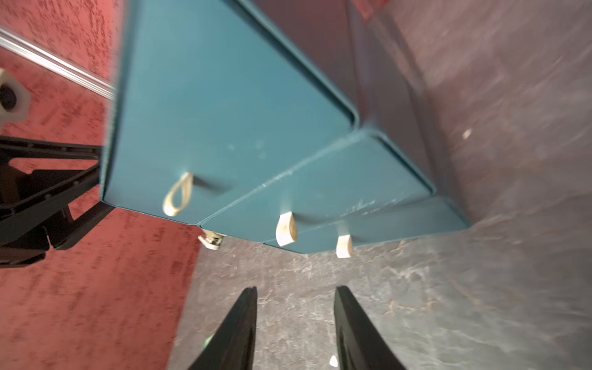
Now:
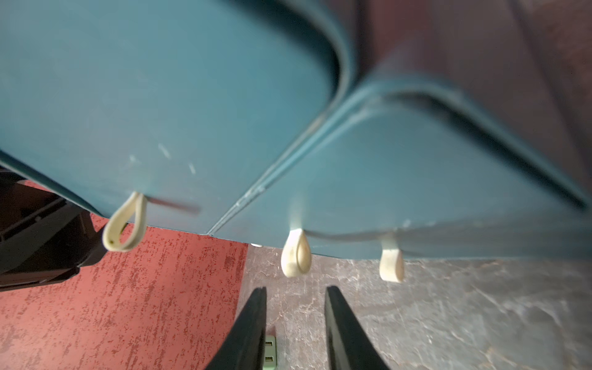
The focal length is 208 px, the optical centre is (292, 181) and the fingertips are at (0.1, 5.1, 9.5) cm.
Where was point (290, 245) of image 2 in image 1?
[283, 223]
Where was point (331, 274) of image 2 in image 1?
[288, 267]
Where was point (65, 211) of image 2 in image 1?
[76, 192]
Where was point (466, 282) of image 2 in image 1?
[381, 262]
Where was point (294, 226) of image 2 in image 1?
[284, 211]
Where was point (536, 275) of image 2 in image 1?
[416, 254]
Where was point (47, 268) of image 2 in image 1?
[30, 247]
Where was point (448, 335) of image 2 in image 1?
[369, 298]
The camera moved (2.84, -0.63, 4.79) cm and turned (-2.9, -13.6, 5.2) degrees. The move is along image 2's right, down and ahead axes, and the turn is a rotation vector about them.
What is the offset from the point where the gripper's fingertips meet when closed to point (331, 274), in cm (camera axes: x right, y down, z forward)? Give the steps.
Match in image 1: (288, 267)
Lens distortion: small
Corrected for the turn = (288, 267) rotated by (2.9, 13.6, -5.2) degrees = (345, 255)
Parallax in y = 255 - 274 = -19 px
Pixels from centre = 255 - 181 = 74 px
Depth = (focal length * move down - pixels from centre * move ahead) / parallax = (208 * (-0.63) - 74 * 4.79) / (-19) = (-131.04 - 354.46) / (-19) = -485.5 / (-19) = 25.6 cm
Right of the camera ≈ 4.8 cm
Down from the camera ≈ 10.6 cm
Offset = (right, down, depth) - fingertips = (4.8, 10.6, 25.6) - (0.1, 5.1, 9.5) = (4.7, 5.5, 16.1) cm
Between the fingers? no
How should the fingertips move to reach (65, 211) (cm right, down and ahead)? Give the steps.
Match in image 1: (76, 192)
Lens distortion: small
Corrected for the turn = (76, 192) rotated by (2.9, 13.6, -5.2) degrees = (161, 194)
Parallax in x = 161 - 65 = 96 px
Pixels from centre = 161 - 292 = -131 px
Depth = (focal length * move right - pixels from centre * move ahead) / parallax = (208 * 2.84 - (-131) * 4.79) / 96 = (590.72 - (-627.49)) / 96 = 1218.21 / 96 = 12.7 cm
Right of the camera = (x - centre x) * depth / focal length = (65 - 292) * 12.7 / 208 = -13.9 cm
Down from the camera = (y - centre y) * depth / focal length = (211 - 181) * 12.7 / 208 = 1.8 cm
Offset = (right, down, depth) - fingertips = (-13.9, 1.8, 12.7) - (0.1, 5.1, 9.5) = (-14.0, -3.3, 3.2) cm
Between the fingers? no
